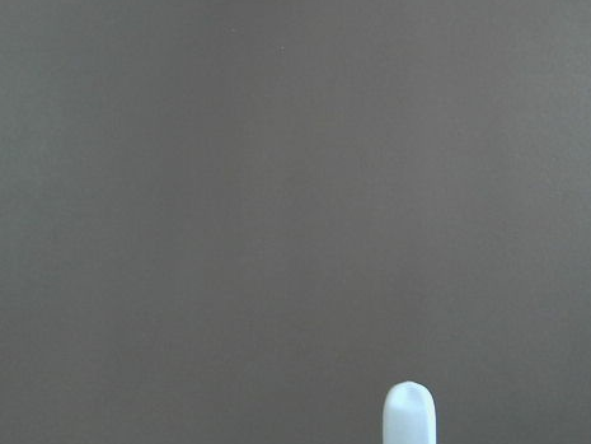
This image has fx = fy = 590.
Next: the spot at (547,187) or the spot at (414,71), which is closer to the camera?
the spot at (547,187)
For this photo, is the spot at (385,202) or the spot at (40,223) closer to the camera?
the spot at (385,202)
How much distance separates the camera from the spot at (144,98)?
36.4 cm
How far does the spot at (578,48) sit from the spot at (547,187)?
8.0 cm
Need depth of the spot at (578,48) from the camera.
29.9 cm
